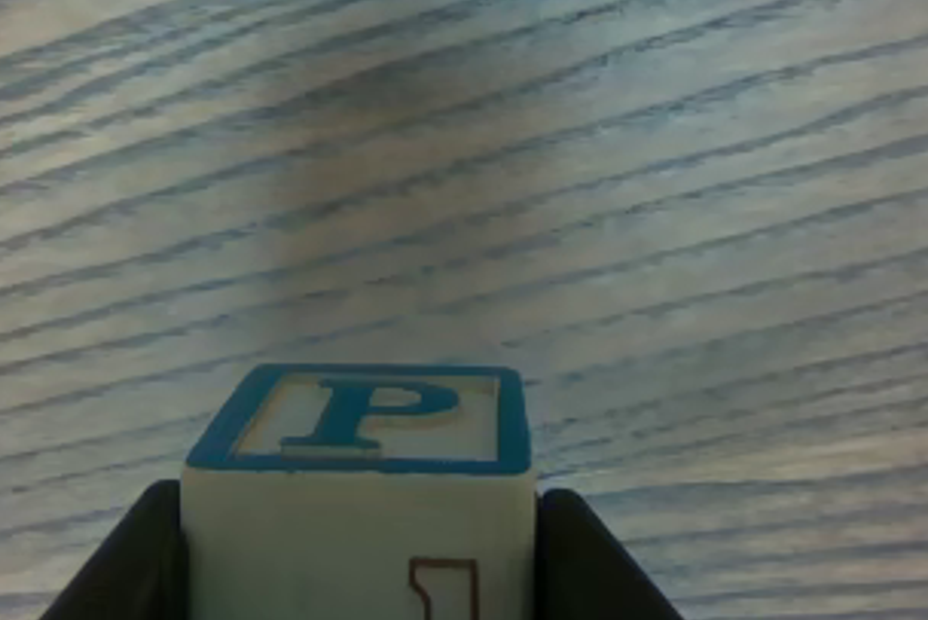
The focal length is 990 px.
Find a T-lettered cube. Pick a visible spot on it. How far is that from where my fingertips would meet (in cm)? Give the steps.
Where the fingertips would meet: pixel (392, 540), depth ≈ 9.5 cm
T-lettered cube: pixel (358, 502), depth ≈ 7.9 cm
Ahead = object depth − fingertip depth = 7.9 − 9.5 = -1.6 cm
Right of the fingertips ≈ -0.3 cm
Down from the fingertips ≈ -0.9 cm
Total distance = √(ahead² + right² + down²) = √((-1.6)² + (-0.3)² + (-0.9)²) = 1.9 cm
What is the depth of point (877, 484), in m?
0.176
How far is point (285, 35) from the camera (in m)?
0.174
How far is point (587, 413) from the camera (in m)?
0.178
